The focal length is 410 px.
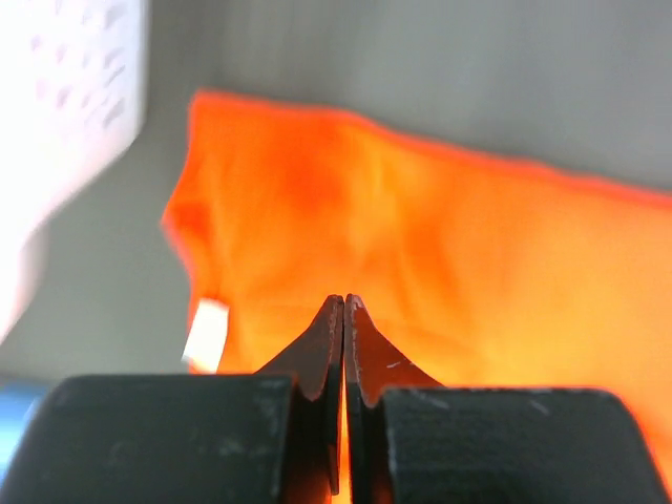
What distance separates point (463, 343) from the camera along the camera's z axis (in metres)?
0.184

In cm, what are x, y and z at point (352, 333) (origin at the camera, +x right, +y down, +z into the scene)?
(0.3, 2.0, 10.4)

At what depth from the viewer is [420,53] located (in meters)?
0.153

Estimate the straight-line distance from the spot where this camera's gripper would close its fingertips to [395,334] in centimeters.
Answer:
4.6

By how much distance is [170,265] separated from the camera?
0.648 ft

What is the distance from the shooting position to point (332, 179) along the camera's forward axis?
17.0 cm

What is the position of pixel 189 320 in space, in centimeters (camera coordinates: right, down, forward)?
(-7.4, 3.3, 19.9)

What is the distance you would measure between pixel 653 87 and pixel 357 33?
110 millimetres

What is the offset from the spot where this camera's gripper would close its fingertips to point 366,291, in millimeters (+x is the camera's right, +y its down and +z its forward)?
(10, -2, 32)

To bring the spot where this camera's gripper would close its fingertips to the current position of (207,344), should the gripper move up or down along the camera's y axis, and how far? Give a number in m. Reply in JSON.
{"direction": "down", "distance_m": 0.025}

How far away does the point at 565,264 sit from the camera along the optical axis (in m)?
0.170

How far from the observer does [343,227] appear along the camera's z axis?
0.575ft

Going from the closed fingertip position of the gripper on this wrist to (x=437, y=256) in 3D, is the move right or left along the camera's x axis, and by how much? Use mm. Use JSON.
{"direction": "right", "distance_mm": 40}

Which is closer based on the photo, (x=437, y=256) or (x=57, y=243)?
(x=437, y=256)

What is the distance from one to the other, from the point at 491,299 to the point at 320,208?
0.083 metres

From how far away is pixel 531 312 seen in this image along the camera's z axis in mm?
176

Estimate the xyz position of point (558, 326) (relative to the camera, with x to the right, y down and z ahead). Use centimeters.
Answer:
(9.4, 3.2, 17.7)

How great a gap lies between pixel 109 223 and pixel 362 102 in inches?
5.17

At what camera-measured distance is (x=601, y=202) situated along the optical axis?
161mm

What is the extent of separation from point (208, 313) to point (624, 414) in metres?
0.180

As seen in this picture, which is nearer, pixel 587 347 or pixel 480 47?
pixel 480 47

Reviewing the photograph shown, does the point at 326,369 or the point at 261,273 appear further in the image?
the point at 261,273

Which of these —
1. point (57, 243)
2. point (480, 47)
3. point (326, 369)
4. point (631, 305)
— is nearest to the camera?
point (326, 369)

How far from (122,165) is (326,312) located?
0.413 feet

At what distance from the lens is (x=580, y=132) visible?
15.5cm

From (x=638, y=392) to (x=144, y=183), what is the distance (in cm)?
24.2

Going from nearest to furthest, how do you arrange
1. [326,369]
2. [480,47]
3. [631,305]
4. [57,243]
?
[326,369] → [480,47] → [631,305] → [57,243]
